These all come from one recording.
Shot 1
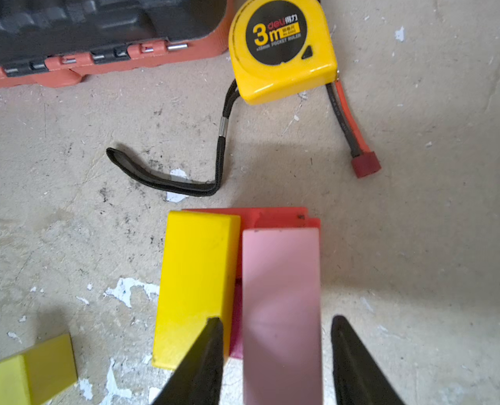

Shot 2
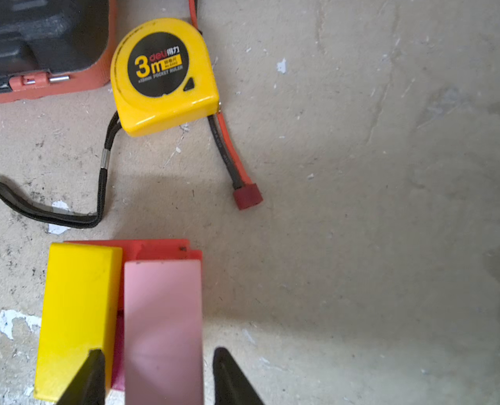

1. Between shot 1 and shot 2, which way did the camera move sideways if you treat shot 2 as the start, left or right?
left
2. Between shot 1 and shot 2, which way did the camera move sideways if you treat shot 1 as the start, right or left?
right
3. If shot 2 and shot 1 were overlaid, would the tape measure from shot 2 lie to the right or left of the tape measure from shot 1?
left
